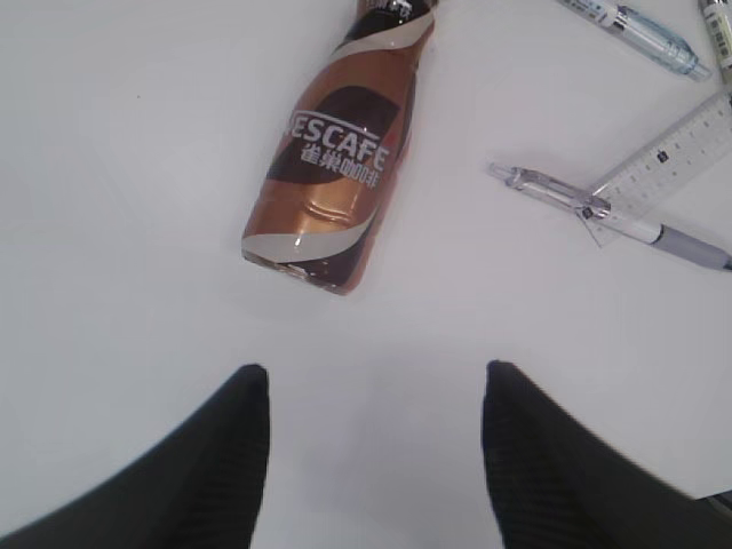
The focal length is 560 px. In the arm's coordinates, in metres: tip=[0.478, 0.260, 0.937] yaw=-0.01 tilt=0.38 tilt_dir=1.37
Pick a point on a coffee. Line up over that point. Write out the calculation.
Coffee: pixel (337, 172)
Where the gripper would land: (347, 318)
Error right in the image: about -0.007 m
Error up in the image: about 0.068 m
Image right, in the arm's axes = (cos(yaw), sin(yaw)) = (cos(-0.01), sin(-0.01)) = (1.000, -0.010)
Image up, in the arm's axes = (-sin(yaw), cos(yaw)) = (0.010, 1.000)
Move = error right * image right + error up * image up = -0.007 * (1.000, -0.010) + 0.068 * (0.010, 1.000) = (-0.006, 0.068) m
Target = tip + move = (0.478, 0.260) + (-0.006, 0.068) = (0.472, 0.328) m
Length of the move = sqrt((-0.006)^2 + 0.068^2) = 0.068 m
Lined up before moving (within 0.02 m)? 0.068 >= 0.02, so no
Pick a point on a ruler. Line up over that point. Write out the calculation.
Ruler: pixel (675, 143)
Where the gripper would land: (347, 318)
Error right in the image: about 0.170 m
Error up in the image: about 0.094 m
Image right, in the arm's axes = (cos(yaw), sin(yaw)) = (cos(-0.01), sin(-0.01)) = (1.000, -0.010)
Image up, in the arm's axes = (-sin(yaw), cos(yaw)) = (0.010, 1.000)
Move = error right * image right + error up * image up = 0.170 * (1.000, -0.010) + 0.094 * (0.010, 1.000) = (0.171, 0.092) m
Target = tip + move = (0.478, 0.260) + (0.171, 0.092) = (0.649, 0.352) m
Length of the move = sqrt(0.171^2 + 0.092^2) = 0.194 m
Lined up before moving (within 0.02 m)? 0.194 >= 0.02, so no
